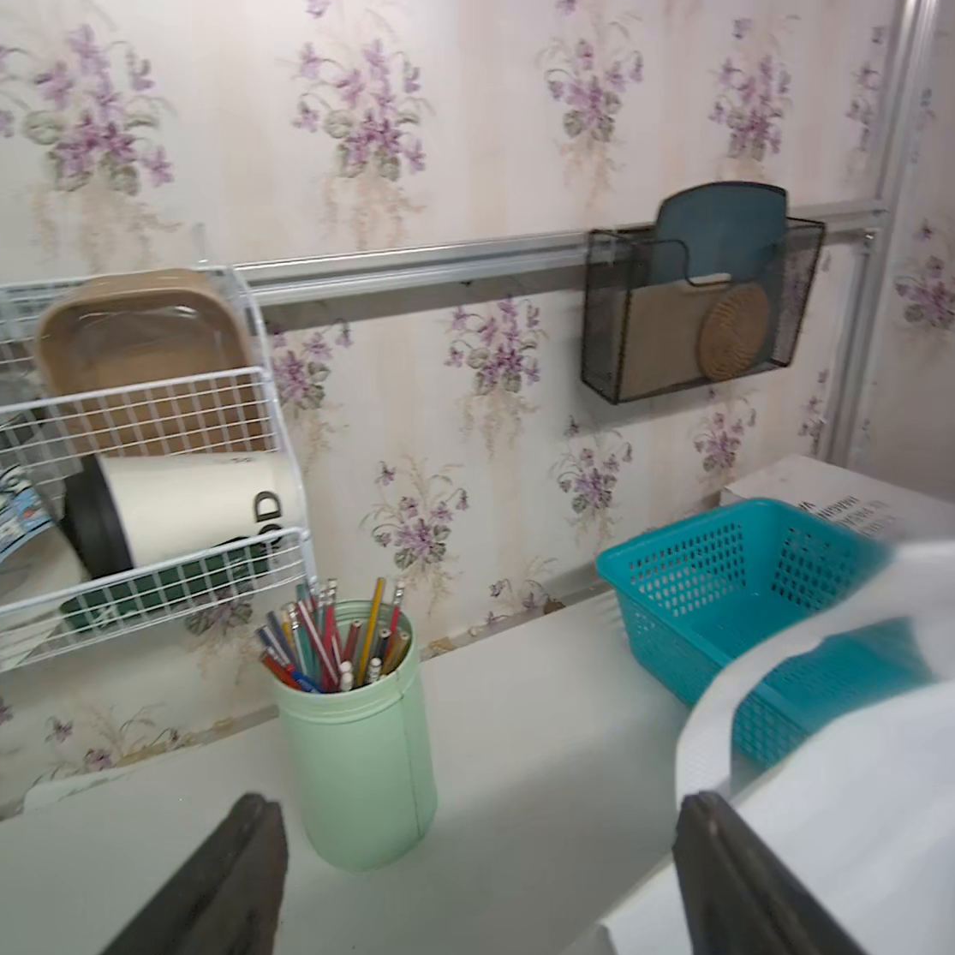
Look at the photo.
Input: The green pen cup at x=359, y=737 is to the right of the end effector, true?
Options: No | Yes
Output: No
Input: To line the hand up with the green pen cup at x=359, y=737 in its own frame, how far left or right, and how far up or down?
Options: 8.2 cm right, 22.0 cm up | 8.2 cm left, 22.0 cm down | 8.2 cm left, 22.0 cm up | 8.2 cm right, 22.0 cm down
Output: 8.2 cm left, 22.0 cm down
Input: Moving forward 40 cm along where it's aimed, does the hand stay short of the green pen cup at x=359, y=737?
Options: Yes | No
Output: No
